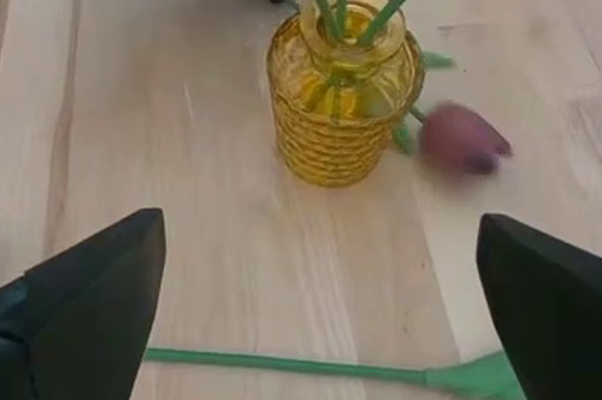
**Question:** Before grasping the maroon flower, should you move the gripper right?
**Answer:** yes

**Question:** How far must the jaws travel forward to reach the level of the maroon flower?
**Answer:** 18.4 cm ahead.

